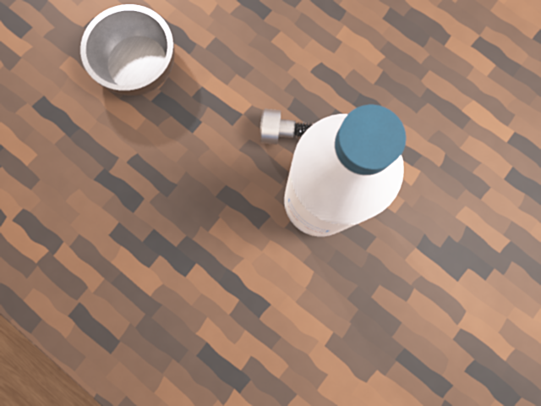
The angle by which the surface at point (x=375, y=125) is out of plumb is 90°.
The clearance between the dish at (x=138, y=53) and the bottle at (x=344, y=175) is 144 mm.
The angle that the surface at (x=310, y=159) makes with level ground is 62°.
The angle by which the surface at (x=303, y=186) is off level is 62°.
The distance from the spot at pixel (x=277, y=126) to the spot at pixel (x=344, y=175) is 148 mm.
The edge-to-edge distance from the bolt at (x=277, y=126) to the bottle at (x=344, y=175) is 21 mm.
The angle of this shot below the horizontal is 81°.
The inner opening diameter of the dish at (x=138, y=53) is 72 mm.
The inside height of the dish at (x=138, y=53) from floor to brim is 27 mm.
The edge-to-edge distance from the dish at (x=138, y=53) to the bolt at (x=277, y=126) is 92 mm.
